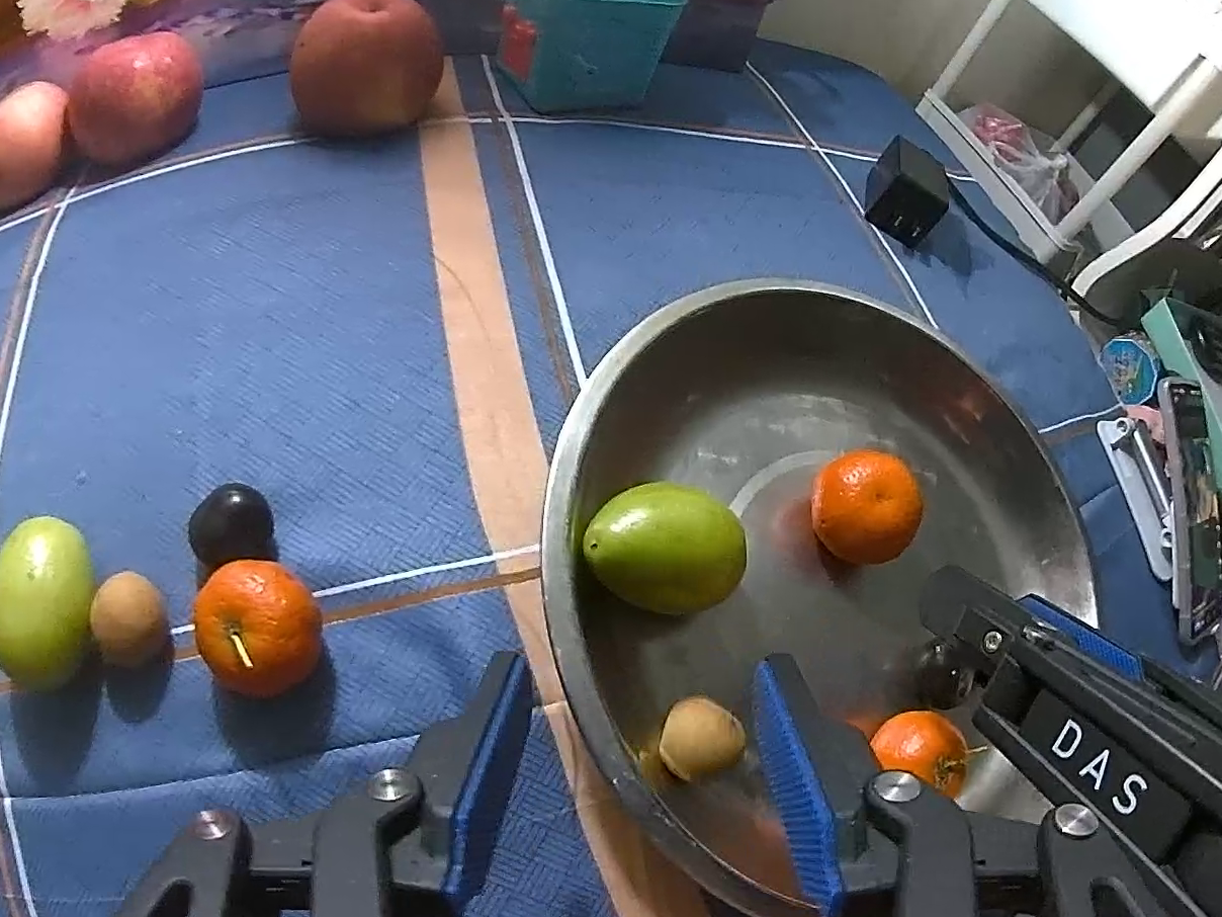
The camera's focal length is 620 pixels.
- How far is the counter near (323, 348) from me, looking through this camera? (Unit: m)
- Approx. 0.193m.
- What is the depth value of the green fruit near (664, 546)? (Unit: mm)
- Approx. 160mm.
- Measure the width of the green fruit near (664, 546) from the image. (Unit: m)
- Approx. 0.045m.
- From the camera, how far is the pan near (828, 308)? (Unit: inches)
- Approx. 9.0in.
